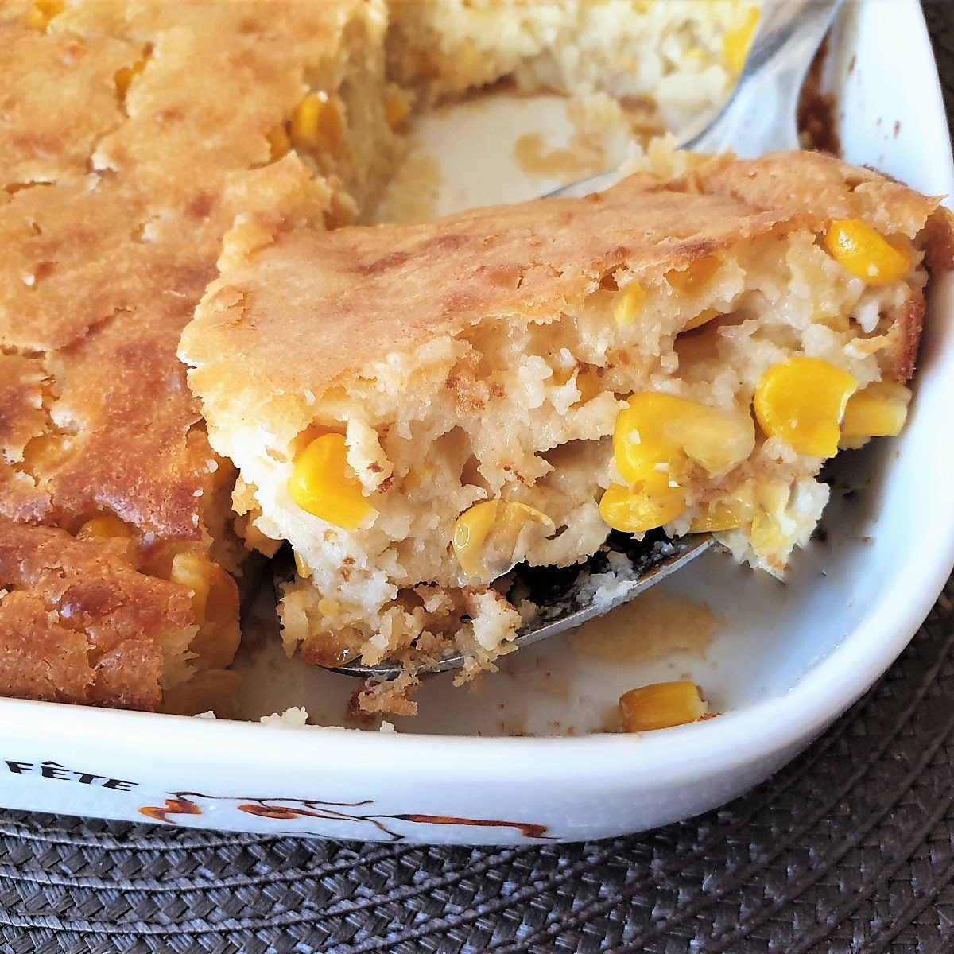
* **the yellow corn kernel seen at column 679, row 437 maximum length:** 1.2 centimetres
